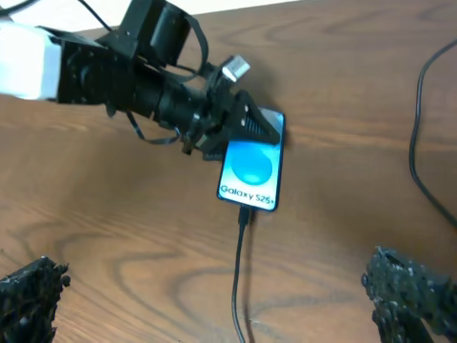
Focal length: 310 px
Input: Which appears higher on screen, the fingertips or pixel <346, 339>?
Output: the fingertips
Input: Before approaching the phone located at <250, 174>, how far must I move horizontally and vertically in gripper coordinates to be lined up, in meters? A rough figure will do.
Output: right: 0.06, then down: 0.10
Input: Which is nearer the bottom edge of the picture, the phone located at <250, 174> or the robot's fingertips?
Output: the robot's fingertips
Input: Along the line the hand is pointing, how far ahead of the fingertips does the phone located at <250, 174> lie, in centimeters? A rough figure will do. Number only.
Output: 28
